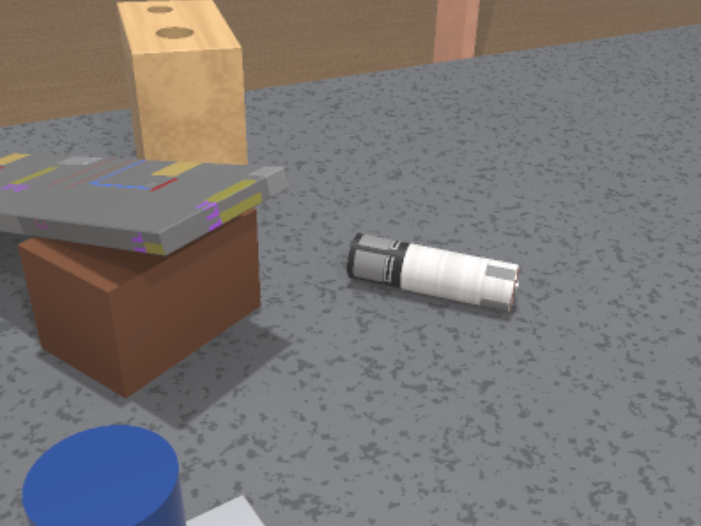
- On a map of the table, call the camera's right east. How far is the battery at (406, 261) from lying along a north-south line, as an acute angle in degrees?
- Approximately 72°.
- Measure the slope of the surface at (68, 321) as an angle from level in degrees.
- Approximately 90°.
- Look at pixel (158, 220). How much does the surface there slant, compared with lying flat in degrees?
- Approximately 15°.
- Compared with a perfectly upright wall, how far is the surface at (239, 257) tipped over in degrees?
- Approximately 0°.
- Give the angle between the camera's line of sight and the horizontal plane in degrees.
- Approximately 33°.
